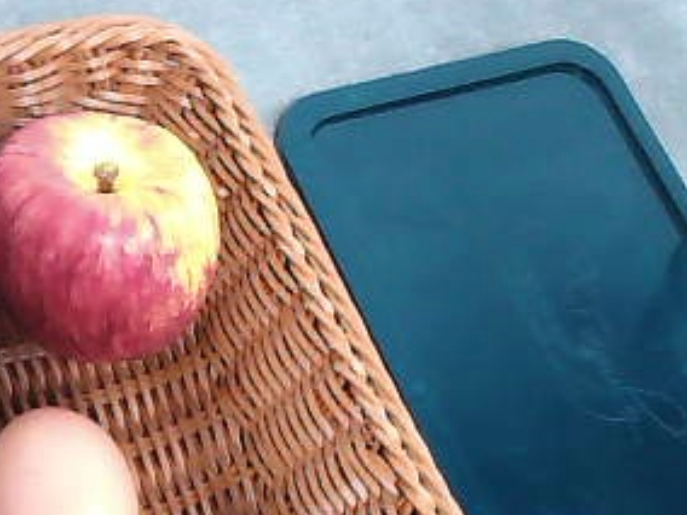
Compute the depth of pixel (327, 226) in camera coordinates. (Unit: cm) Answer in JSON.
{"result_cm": 42.6}
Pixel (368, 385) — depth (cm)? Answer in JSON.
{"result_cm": 33.0}
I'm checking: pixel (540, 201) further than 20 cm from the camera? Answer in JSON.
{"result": true}
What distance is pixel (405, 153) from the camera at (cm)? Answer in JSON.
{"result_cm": 45.5}
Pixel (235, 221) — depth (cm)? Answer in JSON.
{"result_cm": 37.0}
